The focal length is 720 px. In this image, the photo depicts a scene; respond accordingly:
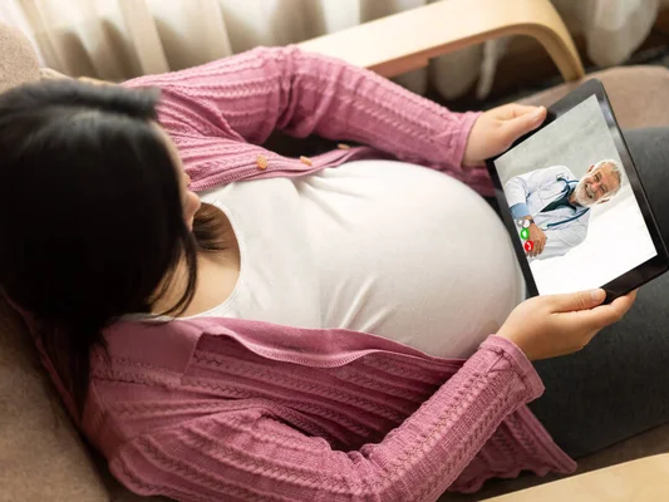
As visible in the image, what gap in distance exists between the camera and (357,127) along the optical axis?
3.28 feet

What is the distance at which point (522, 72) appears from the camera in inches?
59.7

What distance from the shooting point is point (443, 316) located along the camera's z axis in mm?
836

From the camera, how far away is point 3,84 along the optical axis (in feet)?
2.55

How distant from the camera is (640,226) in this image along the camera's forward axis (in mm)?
759

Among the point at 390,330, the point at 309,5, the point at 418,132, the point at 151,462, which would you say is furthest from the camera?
the point at 309,5

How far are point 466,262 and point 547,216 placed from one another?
11 centimetres

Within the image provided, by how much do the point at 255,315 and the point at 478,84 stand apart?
2.85ft

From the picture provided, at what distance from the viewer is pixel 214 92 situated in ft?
2.96

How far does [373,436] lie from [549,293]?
0.26m

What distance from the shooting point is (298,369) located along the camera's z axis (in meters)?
0.74

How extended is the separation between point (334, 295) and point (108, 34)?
2.03 ft

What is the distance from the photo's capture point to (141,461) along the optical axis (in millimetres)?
680

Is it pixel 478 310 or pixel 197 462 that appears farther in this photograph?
pixel 478 310

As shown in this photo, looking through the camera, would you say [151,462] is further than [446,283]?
No

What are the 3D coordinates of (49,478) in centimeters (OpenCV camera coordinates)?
(-25, 20, 64)

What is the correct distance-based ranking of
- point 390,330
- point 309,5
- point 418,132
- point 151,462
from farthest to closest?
1. point 309,5
2. point 418,132
3. point 390,330
4. point 151,462

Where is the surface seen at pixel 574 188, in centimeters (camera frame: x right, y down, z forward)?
(28, -7, 82)

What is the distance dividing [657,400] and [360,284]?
0.38 m

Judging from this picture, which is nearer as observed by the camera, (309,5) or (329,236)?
(329,236)

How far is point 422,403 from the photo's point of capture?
2.71ft

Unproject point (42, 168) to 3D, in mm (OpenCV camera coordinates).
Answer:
(-209, -59, 517)

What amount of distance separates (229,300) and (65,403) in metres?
0.19
